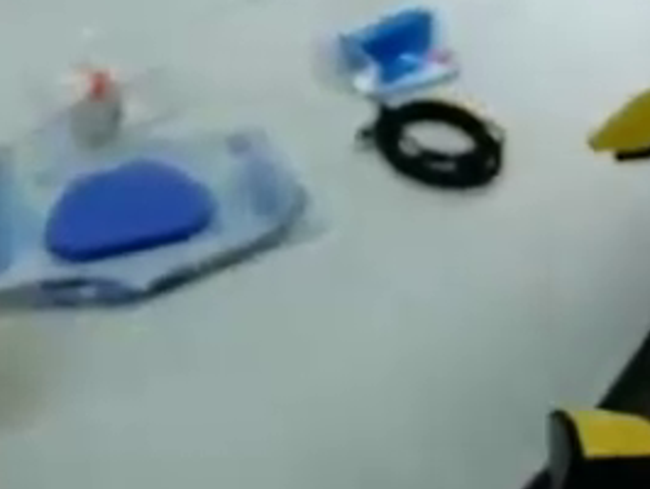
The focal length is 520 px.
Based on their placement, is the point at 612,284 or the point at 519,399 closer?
the point at 519,399

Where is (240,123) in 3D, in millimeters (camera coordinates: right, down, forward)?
(-68, -98, 410)

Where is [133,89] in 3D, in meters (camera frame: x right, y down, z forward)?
(-0.164, -0.133, 0.410)

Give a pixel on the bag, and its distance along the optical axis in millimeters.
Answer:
(91,99), 338 millimeters

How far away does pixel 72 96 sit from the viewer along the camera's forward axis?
330mm

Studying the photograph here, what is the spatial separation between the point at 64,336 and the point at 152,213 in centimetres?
9.6

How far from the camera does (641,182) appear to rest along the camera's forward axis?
0.416 meters

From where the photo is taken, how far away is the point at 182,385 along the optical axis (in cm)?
24.7

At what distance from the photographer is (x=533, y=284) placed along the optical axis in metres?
0.319

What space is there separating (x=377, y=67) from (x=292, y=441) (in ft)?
1.163

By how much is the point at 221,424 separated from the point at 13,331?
0.131 metres

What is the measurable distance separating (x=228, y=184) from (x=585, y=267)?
25.6 centimetres

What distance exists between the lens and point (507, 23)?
64.9 cm

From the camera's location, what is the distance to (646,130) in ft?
0.751

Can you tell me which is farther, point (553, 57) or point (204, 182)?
point (553, 57)

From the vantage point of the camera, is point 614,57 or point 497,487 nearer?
point 497,487

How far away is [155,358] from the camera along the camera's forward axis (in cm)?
25.6

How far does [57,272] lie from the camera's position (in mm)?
271
